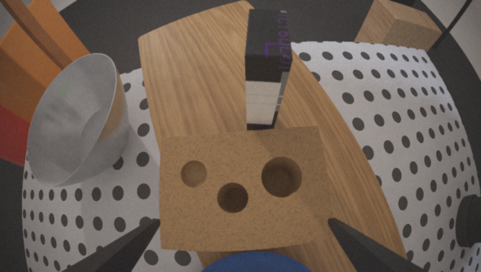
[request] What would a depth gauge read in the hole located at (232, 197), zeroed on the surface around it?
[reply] Approx. 0.04 m
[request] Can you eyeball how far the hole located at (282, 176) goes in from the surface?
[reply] Approx. 0.04 m
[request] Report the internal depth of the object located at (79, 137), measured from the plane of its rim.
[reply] Approx. 0.07 m
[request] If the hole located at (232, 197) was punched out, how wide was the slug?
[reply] Approx. 0.02 m
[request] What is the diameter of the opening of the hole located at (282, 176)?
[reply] Approx. 0.03 m
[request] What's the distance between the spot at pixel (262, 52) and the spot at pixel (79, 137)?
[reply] Approx. 0.27 m
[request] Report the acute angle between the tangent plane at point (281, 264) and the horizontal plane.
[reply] Approx. 21°
